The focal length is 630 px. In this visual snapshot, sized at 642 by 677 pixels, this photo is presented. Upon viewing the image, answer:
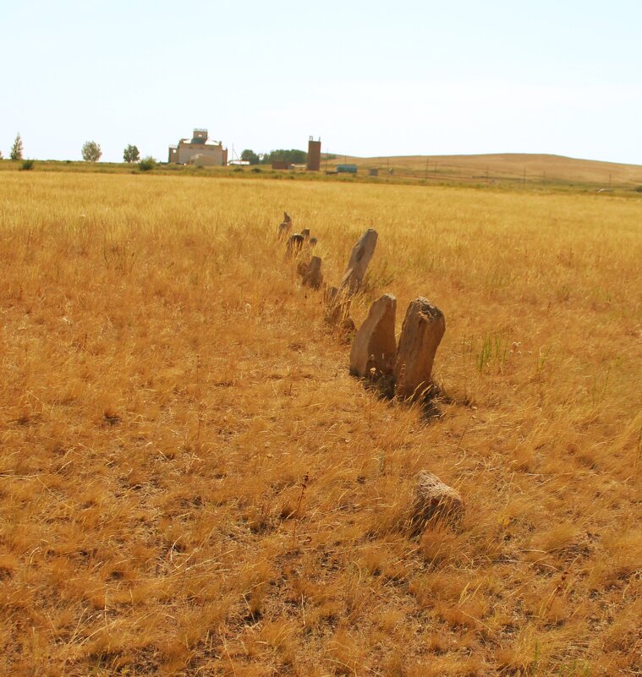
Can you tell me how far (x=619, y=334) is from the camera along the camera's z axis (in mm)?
8359

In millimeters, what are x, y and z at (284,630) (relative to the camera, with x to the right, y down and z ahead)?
(-175, 1411, 3035)

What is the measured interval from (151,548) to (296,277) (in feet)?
18.5

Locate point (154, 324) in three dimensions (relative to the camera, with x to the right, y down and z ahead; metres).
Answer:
(-1.70, -0.15, 6.41)

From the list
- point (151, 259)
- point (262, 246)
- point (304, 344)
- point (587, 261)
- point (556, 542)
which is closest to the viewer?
point (556, 542)

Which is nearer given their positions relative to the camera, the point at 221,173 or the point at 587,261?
the point at 587,261

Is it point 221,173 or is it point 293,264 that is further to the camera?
point 221,173

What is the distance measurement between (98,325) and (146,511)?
291 cm

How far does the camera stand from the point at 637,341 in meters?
8.10

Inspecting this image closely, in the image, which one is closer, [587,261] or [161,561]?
[161,561]

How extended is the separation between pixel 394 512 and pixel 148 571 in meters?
1.50

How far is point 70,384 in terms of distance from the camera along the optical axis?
4824 millimetres

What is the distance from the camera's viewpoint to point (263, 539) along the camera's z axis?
11.9 feet

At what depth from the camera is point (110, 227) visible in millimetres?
10133

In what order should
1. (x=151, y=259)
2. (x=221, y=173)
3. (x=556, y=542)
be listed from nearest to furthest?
(x=556, y=542) < (x=151, y=259) < (x=221, y=173)

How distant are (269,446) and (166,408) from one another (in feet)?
3.08

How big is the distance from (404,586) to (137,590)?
1413 mm

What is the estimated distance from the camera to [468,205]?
83.9 feet

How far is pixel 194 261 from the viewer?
878 cm

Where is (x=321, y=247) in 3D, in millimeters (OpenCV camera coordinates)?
(15, -1603, 11047)

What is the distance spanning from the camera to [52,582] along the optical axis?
315 centimetres

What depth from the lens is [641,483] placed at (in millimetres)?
4621

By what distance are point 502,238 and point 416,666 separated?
13.2m
